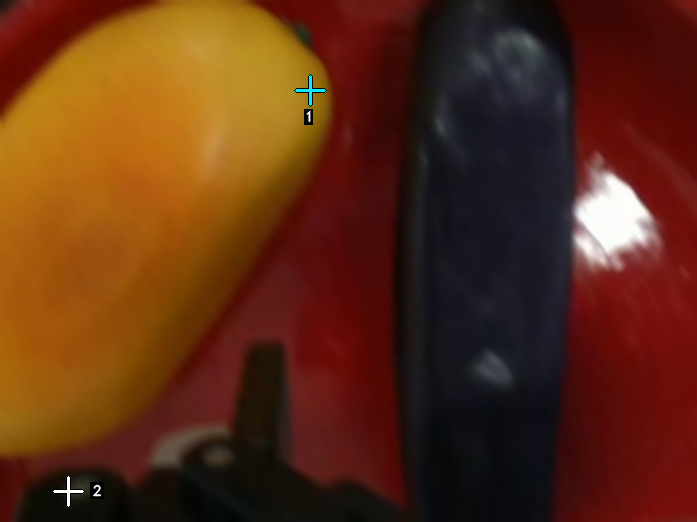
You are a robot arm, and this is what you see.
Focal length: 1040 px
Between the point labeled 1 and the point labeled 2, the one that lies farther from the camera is the point labeled 1.
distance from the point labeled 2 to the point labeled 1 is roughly 4.5 inches
